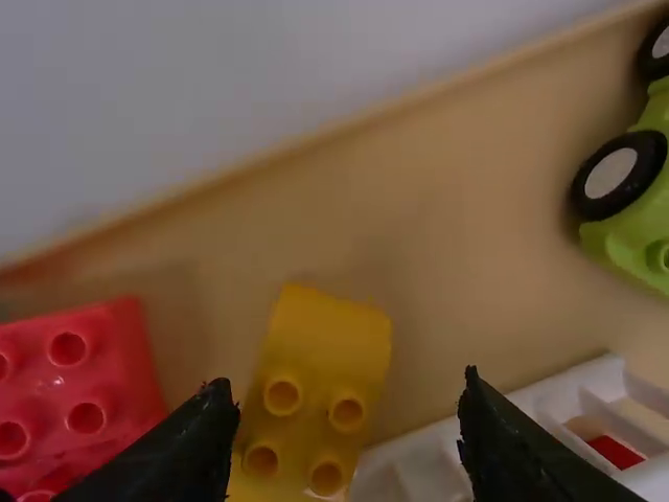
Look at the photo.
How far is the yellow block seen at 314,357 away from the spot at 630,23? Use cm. 14.7
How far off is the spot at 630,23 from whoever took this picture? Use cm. 13.3
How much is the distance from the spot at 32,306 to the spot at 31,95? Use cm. 5.7
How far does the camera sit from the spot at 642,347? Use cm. 13.9
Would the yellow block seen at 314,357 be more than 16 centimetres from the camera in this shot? No
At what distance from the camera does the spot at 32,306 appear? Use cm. 11.2
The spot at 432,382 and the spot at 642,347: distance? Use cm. 7.6
